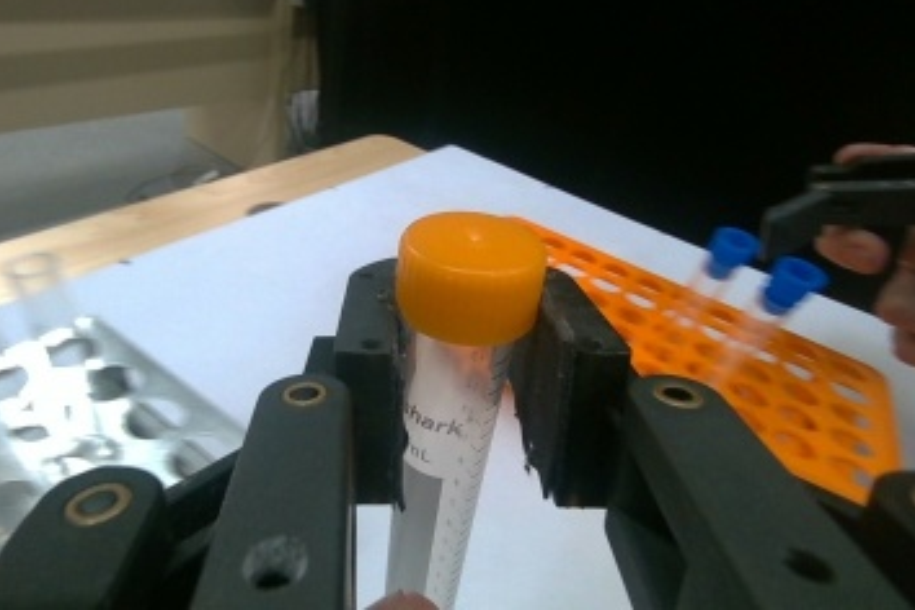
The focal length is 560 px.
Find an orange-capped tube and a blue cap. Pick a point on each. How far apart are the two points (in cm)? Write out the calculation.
Orange-capped tube: at (471, 257), depth ≈ 8.4 cm
Blue cap: at (799, 280), depth ≈ 21.5 cm
Difference in the image plane ≈ 14.5 cm
Depth difference = 21.5 - 8.4 = 13.1 cm
Straight-line distance = √(difference in the image plane² + depth difference²) = √(14.5² + 13.1²) = 19.5 cm
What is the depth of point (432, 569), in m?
0.110
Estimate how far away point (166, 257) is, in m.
0.385
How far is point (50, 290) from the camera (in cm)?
18.4
